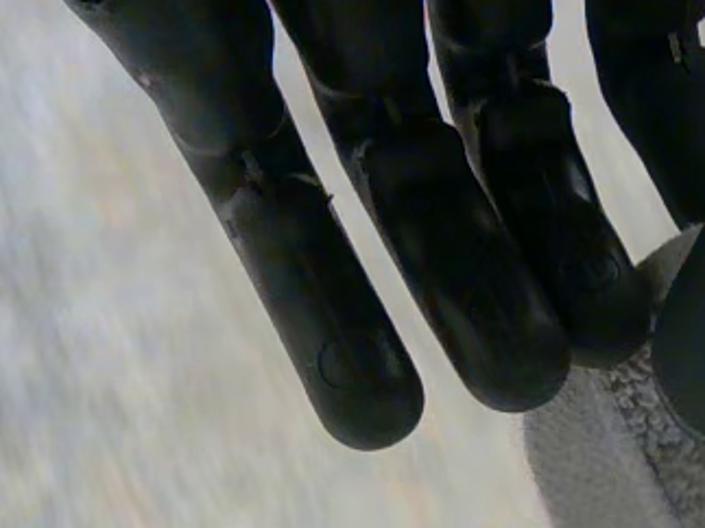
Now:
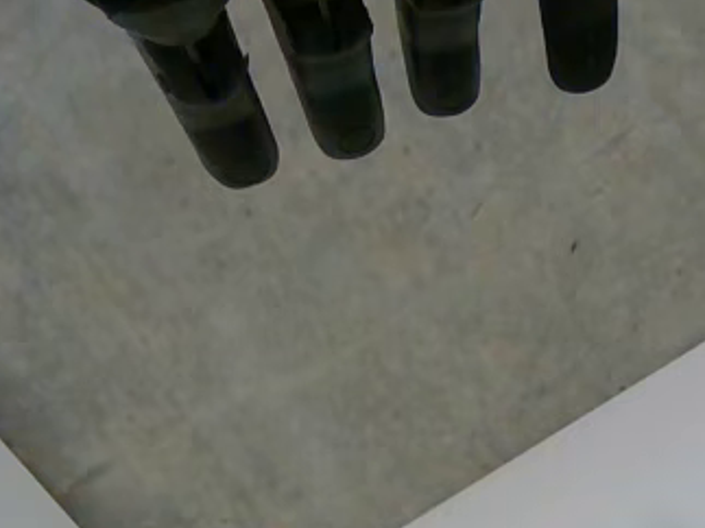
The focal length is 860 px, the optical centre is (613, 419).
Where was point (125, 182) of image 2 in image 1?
[172, 404]
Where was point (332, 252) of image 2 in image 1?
[349, 485]
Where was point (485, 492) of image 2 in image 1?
out of view
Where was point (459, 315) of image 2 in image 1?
out of view
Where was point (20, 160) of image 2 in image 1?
[83, 375]
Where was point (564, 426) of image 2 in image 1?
out of view
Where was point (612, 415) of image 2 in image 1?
out of view
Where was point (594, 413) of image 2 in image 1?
out of view
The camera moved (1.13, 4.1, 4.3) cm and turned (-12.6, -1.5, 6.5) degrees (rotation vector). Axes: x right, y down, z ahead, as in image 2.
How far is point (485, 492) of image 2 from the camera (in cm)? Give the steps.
Match in image 1: out of view, so can't triangulate
Depth: about 56.1 cm
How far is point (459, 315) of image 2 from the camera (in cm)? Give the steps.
Match in image 1: out of view, so can't triangulate
Depth: about 55.3 cm
